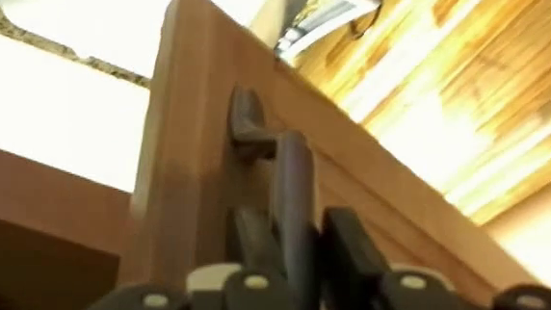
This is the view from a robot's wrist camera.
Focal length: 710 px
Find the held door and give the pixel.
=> (184,139)
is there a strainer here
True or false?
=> false
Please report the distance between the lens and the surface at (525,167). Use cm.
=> 60.6 cm
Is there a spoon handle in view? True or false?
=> false
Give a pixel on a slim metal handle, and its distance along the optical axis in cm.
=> (296,188), 16.9 cm
